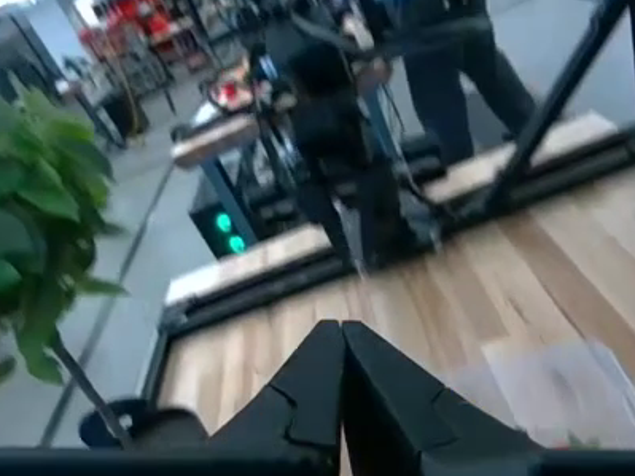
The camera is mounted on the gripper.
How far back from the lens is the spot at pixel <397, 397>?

about 7.1 centimetres

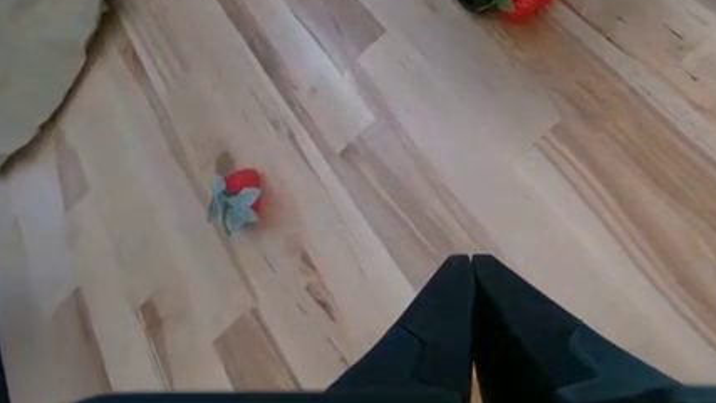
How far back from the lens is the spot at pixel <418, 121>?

about 33.7 centimetres

